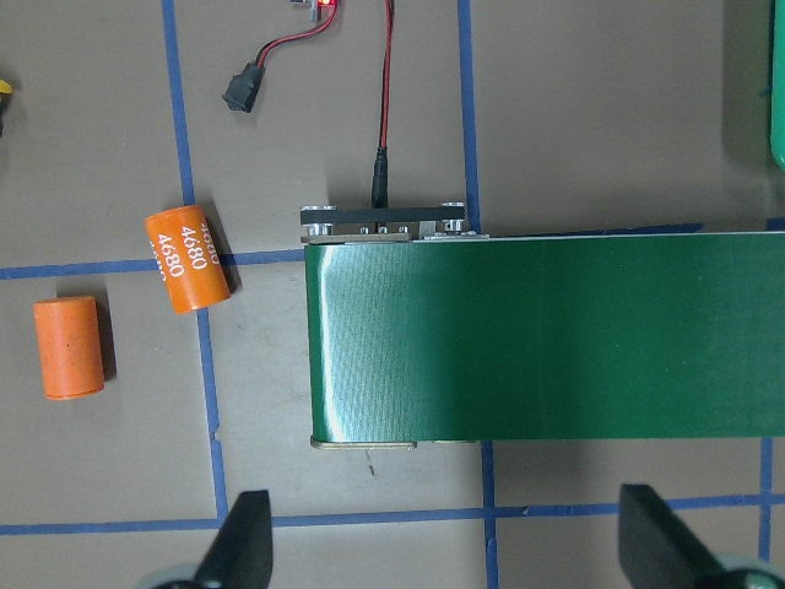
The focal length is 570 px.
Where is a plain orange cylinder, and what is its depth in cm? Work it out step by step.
Position in the image: (66, 322)
Edge pixels: (63, 297), (76, 397)
Span in pixels = sqrt((76 - 63)^2 + (397 - 297)^2) = 101 px
Physical span ≈ 8.3 cm
Depth = focal length * physical span / span in pixels = 570 * 8.3 / 101 = 46.8 cm
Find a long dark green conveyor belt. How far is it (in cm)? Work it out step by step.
Position in the image: (647, 336)
Edge pixels: (544, 238), (548, 438)
Span in pixels = sqrt((548 - 544)^2 + (438 - 238)^2) = 200 px
Physical span ≈ 14.6 cm
Depth = focal length * physical span / span in pixels = 570 * 14.6 / 200 = 41.6 cm
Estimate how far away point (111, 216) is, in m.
0.492
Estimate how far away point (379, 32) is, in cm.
46.1
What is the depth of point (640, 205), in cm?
46.9
